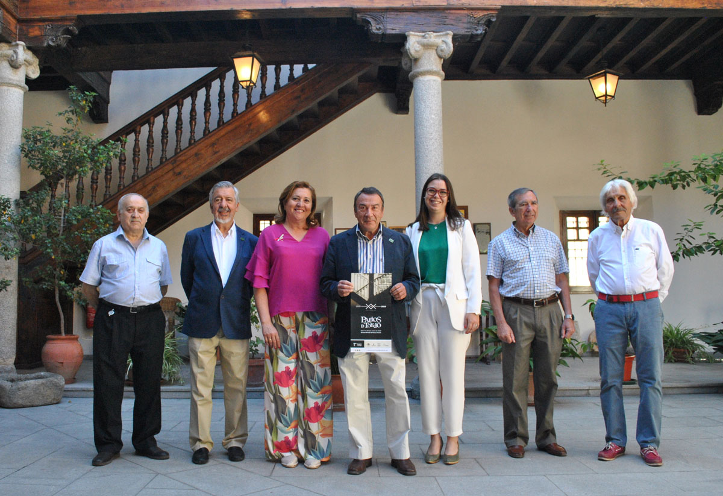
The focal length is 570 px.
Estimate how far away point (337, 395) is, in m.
5.37
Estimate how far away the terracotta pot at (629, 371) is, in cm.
616.2
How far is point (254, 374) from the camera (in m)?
6.26
